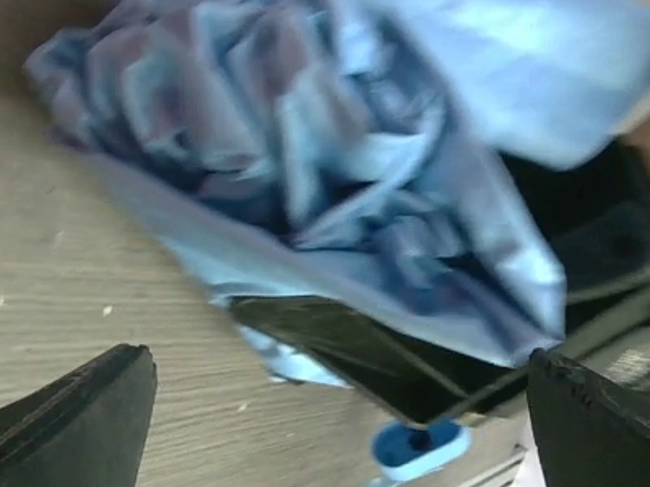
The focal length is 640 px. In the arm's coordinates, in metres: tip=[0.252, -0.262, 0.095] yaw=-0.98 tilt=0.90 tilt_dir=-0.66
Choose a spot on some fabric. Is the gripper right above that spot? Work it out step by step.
Fabric: pixel (298, 94)
Spot straight below the gripper: (121, 239)
Error right in the picture ≈ 0.007 m
Error up in the picture ≈ 0.058 m
Picture right, in the arm's axes = (cos(yaw), sin(yaw)) = (cos(-0.98), sin(-0.98)) = (0.557, -0.830)
Picture up, in the arm's axes = (-sin(yaw), cos(yaw)) = (0.830, 0.557)
Move = error right * picture right + error up * picture up = 0.007 * (0.557, -0.830) + 0.058 * (0.830, 0.557) = (0.052, 0.026) m
Goal = tip + move = (0.252, -0.262) + (0.052, 0.026) = (0.304, -0.236) m
Distance to move = sqrt(0.052^2 + 0.026^2) = 0.058 m
Lined up (within 0.02 m)? 0.058 >= 0.02, so no
